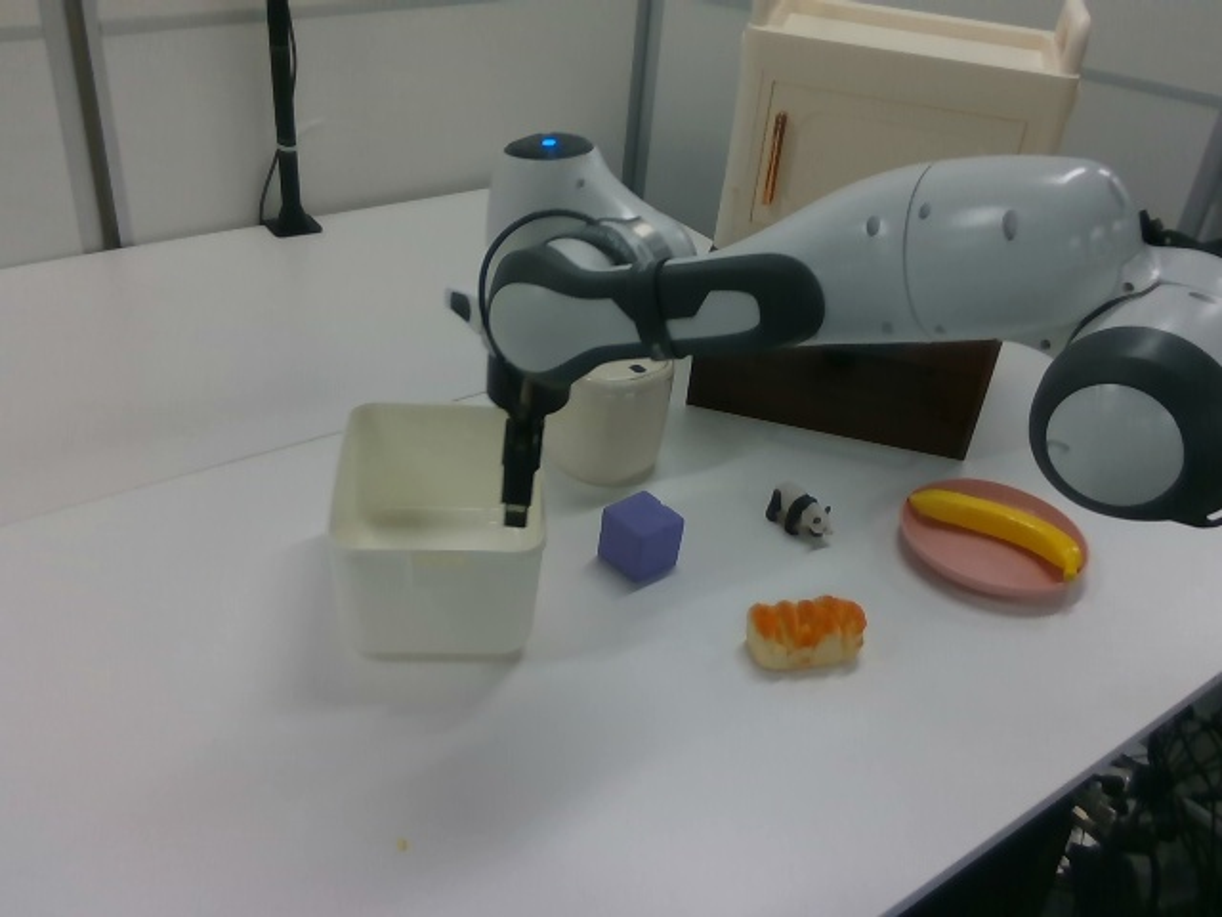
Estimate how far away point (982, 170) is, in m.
0.667
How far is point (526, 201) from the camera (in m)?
0.870
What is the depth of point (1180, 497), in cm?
59.1
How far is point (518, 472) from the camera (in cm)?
99.0
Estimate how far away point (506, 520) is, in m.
1.042
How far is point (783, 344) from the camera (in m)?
0.722
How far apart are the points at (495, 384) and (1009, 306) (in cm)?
46.4
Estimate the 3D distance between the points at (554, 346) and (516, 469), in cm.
22.2
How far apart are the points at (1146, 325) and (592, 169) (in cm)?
41.7
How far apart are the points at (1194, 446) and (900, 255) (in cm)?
19.4
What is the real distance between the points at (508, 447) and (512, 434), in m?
0.026
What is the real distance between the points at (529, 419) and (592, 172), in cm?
22.8
